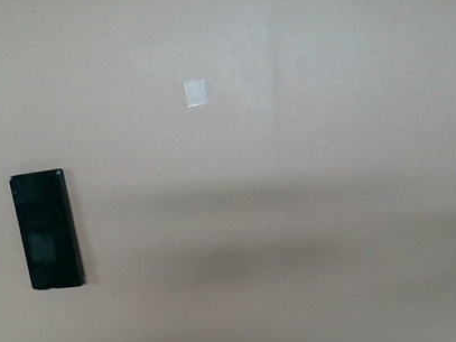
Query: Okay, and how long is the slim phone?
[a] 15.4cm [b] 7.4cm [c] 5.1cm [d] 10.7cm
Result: [a] 15.4cm
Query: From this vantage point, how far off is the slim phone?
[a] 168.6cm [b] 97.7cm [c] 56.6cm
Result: [c] 56.6cm
